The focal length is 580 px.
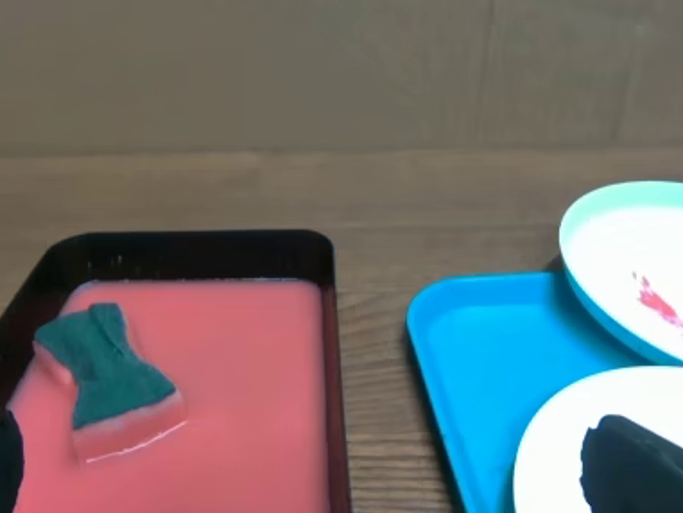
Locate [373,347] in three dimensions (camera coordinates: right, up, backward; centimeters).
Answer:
(1.9, -5.5, -35.8)

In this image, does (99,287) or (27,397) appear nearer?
(27,397)

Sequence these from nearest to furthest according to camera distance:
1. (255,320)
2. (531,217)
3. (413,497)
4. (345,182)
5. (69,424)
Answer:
1. (413,497)
2. (69,424)
3. (255,320)
4. (531,217)
5. (345,182)

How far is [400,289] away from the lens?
0.409 m

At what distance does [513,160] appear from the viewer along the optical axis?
59.5 centimetres

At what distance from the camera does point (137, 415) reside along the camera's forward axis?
278mm

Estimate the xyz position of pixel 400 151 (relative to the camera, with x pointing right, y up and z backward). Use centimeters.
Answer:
(6.1, 11.0, -61.2)

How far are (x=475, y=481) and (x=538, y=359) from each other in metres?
0.098

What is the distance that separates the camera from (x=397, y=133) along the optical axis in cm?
61.7

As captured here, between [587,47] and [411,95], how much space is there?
0.577ft

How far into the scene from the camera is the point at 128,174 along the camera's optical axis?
562 millimetres

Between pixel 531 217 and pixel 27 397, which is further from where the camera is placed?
pixel 531 217

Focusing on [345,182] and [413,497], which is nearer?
[413,497]

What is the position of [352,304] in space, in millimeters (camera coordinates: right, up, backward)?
(7, -32, -394)

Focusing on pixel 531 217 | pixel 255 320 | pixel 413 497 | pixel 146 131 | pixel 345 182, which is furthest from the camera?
pixel 146 131

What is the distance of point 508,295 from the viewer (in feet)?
1.277

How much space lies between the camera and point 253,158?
0.597 metres

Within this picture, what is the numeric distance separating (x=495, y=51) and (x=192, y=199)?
1.080 ft

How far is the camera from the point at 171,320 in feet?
1.205

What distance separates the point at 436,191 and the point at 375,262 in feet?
0.435

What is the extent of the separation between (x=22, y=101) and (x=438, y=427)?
0.540m

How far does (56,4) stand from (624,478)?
613mm

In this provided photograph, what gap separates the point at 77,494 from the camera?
0.264 m
